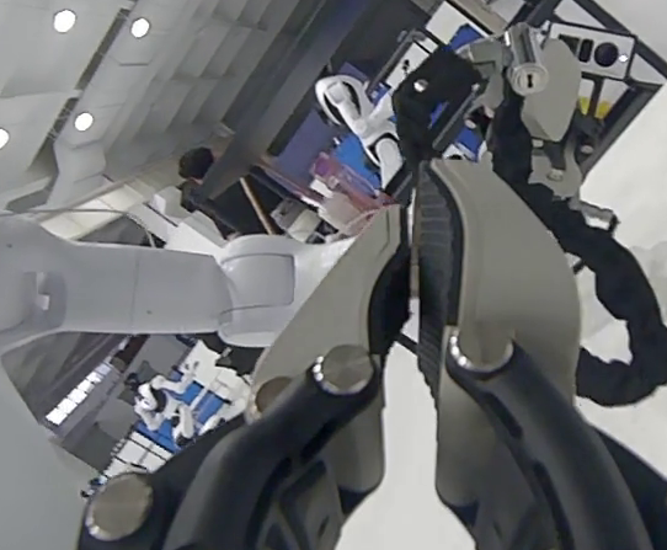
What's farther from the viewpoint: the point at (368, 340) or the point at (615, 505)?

the point at (368, 340)

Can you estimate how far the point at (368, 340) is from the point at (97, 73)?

7395 mm

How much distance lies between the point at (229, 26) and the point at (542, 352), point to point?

7899 mm

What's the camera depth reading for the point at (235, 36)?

7299 mm

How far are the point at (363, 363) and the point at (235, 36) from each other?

7906 mm

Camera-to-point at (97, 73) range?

6649 mm

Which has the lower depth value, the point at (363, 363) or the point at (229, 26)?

the point at (363, 363)

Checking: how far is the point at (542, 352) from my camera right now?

95 mm

